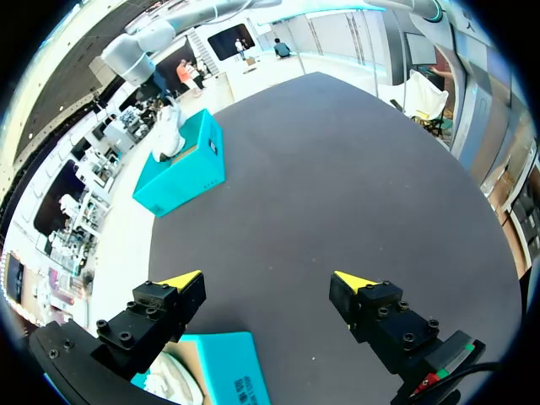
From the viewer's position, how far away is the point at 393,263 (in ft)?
0.807

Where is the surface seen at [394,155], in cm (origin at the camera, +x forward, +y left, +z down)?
(35.5, -31.7, -12.8)

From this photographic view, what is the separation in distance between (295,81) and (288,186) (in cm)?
77.4

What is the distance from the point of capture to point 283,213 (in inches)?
15.26

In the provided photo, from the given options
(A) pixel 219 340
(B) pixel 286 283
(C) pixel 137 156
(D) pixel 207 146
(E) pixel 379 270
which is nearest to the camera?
(A) pixel 219 340

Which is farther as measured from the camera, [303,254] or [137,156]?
[137,156]

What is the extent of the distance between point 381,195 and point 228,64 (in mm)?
8100

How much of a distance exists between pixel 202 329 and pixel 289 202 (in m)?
0.347

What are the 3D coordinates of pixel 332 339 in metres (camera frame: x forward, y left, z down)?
(0.218, -0.105, 0.217)

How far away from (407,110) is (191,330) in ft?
5.909

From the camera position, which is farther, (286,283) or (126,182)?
(126,182)

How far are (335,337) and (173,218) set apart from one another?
549 mm

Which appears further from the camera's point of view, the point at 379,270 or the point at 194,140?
the point at 194,140

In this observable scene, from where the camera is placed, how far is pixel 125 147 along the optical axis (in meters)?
5.220

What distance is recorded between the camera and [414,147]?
1.123ft

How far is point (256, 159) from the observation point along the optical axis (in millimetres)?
523

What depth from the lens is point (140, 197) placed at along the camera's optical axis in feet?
1.526

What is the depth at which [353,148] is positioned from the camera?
1.361 feet

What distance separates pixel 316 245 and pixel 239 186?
0.274m

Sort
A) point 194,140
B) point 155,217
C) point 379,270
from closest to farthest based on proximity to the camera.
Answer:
point 379,270, point 155,217, point 194,140

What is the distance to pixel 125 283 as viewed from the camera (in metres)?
1.604

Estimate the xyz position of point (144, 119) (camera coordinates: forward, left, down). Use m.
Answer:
(5.333, 5.038, -3.549)

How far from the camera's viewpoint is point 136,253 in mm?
1811
